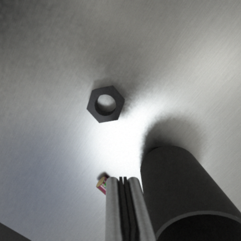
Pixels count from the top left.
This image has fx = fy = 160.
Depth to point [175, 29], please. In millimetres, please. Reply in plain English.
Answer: In camera coordinates, point [175, 29] has a depth of 171 mm.
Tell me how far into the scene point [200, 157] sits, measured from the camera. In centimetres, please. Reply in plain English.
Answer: In camera coordinates, point [200, 157] has a depth of 21.1 cm.
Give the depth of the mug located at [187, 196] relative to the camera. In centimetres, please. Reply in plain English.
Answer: The range from the camera to the mug located at [187, 196] is 12.5 cm.
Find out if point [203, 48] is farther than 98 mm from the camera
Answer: yes
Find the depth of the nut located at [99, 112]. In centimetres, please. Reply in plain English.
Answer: In this image, the depth of the nut located at [99, 112] is roughly 18.4 cm.
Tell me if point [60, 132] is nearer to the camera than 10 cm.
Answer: no
